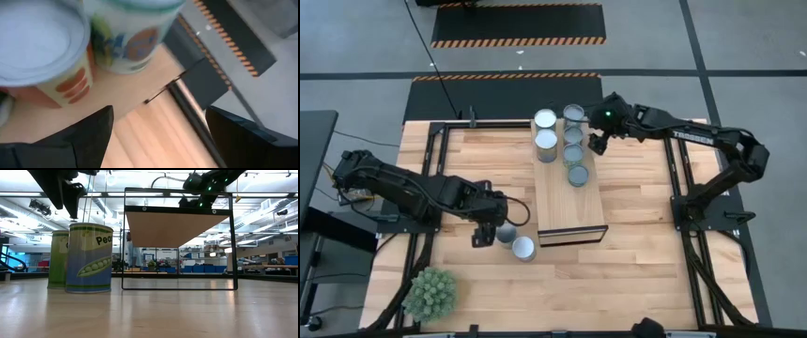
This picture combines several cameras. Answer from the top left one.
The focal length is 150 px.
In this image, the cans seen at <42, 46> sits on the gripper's left.
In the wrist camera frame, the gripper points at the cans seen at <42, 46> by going up.
